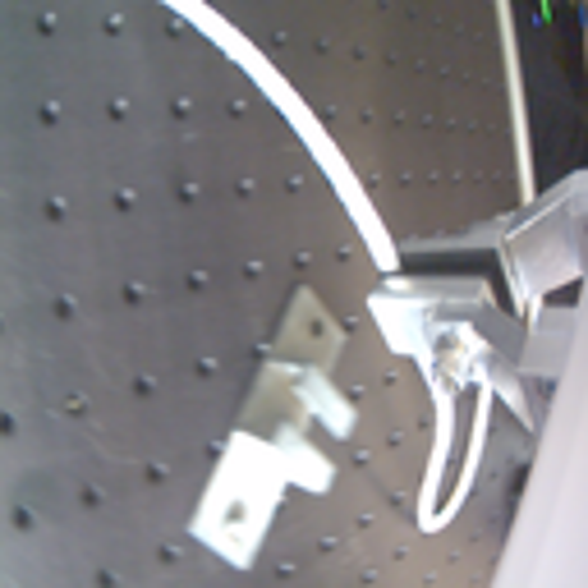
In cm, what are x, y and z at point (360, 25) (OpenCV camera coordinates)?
(3.6, -10.5, 23.5)

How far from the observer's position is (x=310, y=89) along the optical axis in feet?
0.702

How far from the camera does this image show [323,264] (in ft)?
0.712

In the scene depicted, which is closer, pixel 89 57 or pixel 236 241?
pixel 89 57

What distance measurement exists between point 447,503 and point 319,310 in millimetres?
137

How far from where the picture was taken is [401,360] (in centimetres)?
24.8

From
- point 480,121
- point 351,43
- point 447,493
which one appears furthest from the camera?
point 480,121

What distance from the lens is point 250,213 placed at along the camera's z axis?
0.638 ft

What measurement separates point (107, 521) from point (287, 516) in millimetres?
79

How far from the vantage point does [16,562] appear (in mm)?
138

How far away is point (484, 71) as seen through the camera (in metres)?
0.309

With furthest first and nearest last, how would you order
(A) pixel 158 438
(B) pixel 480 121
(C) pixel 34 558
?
(B) pixel 480 121 → (A) pixel 158 438 → (C) pixel 34 558

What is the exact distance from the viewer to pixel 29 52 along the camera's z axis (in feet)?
0.469

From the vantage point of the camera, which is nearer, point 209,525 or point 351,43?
point 209,525

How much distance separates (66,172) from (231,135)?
0.067 m

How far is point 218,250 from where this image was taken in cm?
18.6

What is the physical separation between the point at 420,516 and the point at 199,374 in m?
0.149

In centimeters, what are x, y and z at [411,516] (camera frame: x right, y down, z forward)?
(6.6, 9.0, 25.3)

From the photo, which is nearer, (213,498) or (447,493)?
(213,498)

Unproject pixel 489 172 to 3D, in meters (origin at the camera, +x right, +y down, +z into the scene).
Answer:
(0.133, -0.063, 0.306)

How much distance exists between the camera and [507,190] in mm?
322

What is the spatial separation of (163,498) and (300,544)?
6.9 centimetres

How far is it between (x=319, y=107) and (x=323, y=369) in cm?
8.9
